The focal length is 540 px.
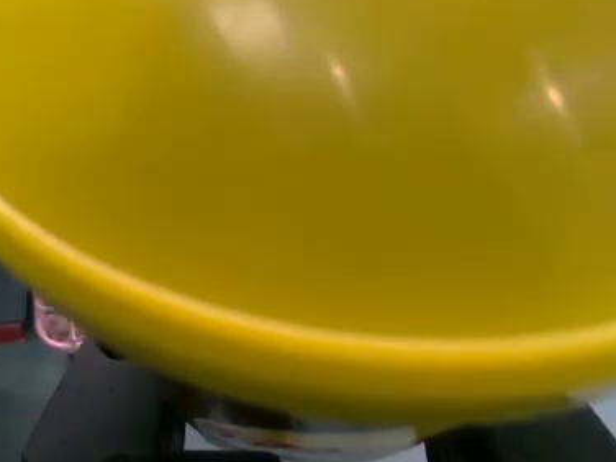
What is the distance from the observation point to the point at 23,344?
0.98 meters

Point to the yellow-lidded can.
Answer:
(298,138)

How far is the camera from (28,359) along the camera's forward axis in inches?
38.49

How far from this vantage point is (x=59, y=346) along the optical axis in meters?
0.86

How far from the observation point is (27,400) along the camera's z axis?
96.3 cm

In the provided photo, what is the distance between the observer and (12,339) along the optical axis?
34.31 inches

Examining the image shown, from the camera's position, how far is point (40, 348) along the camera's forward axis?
0.98m
